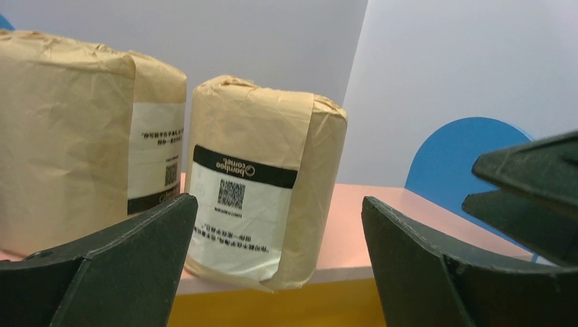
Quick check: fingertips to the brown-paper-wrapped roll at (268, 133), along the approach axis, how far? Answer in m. Estimated 0.025 m.
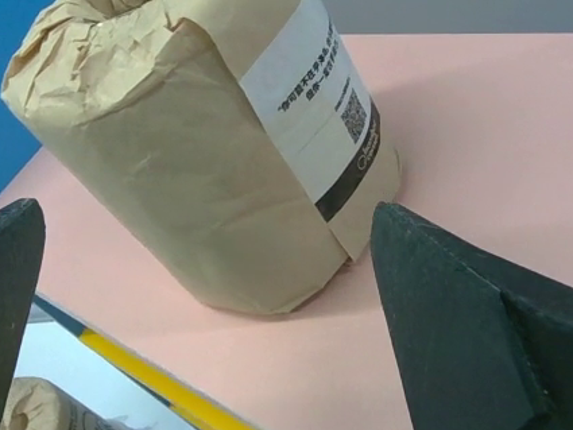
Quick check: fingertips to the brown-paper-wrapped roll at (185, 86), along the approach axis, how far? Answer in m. Estimated 0.034 m.
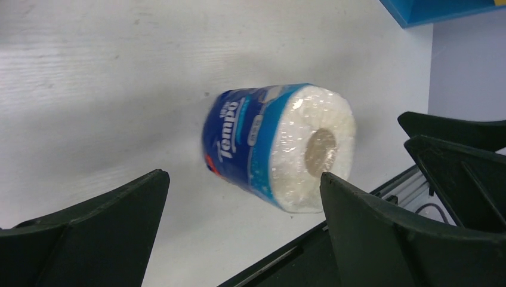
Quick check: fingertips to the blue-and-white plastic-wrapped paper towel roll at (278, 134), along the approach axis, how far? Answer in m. Estimated 0.039 m.
